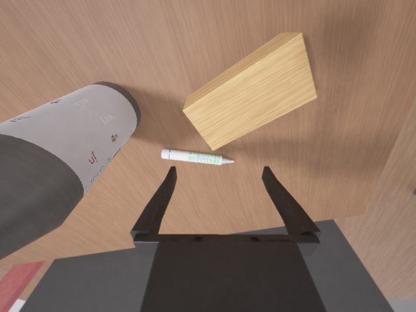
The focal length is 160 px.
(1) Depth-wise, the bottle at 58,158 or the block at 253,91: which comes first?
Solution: the bottle
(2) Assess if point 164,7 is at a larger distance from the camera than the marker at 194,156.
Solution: no
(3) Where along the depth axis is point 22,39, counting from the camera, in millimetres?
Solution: about 168 millimetres
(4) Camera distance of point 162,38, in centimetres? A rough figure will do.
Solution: about 17 centimetres
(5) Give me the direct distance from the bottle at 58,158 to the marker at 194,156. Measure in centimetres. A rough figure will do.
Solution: about 16 centimetres
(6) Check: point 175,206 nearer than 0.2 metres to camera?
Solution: no
